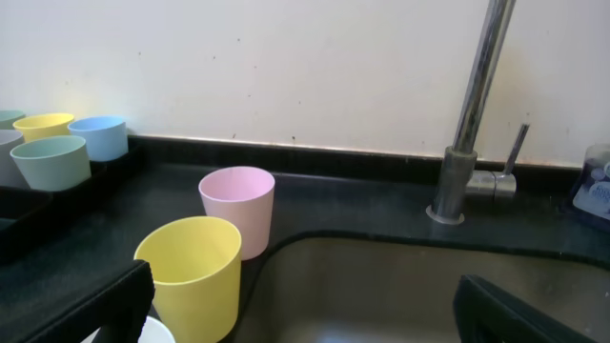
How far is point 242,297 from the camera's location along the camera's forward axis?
283 millimetres

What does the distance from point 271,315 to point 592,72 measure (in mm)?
489

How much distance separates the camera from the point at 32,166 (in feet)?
1.18

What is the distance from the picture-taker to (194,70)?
0.46 m

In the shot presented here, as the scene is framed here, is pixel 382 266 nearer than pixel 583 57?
Yes

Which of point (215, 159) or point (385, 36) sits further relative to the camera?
point (215, 159)

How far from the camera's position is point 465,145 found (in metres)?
0.35

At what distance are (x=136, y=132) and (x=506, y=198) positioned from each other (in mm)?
553

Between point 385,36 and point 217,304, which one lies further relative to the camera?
point 385,36

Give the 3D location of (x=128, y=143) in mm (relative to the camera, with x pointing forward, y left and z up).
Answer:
(497, 280, 50)

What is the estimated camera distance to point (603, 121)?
0.42 meters

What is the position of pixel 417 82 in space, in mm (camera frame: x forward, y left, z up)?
(427, -157, 127)

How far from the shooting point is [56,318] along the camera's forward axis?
6.5 cm

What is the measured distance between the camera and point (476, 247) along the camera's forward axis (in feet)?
1.16

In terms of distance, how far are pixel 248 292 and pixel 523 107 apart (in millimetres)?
429

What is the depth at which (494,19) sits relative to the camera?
0.31 m

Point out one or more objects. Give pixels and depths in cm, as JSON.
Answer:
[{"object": "tap", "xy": [472, 114], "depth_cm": 34.1}, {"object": "steel sink", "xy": [400, 287], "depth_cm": 31.4}]

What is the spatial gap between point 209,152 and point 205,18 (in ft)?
0.64
